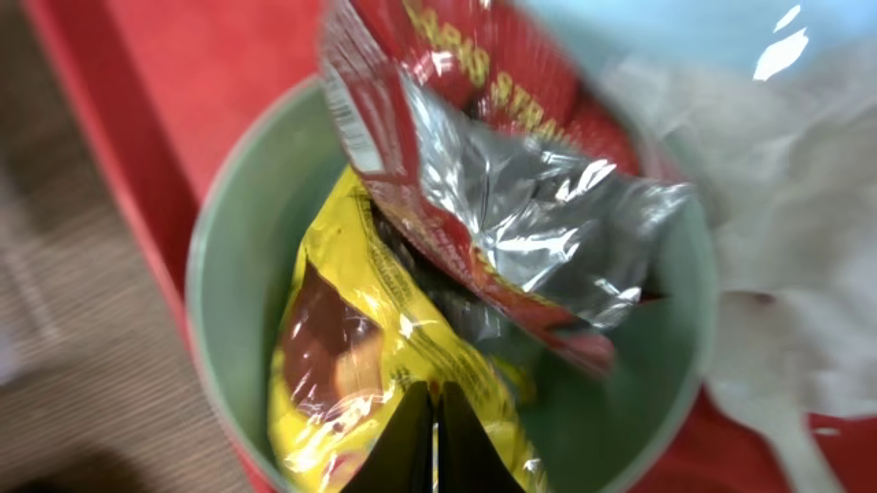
Horizontal alignment with the red tray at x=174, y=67 requires moving which way, left or right?
left

What planar move lines the claw up with the shiny yellow snack wrapper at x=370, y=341, no forward motion, in meters? Positive means right and up.
(-0.015, 0.008)

Question for the scene: gripper goes 0.2 m ahead in its facing direction — is the red tray still beyond it? (yes/no)
no

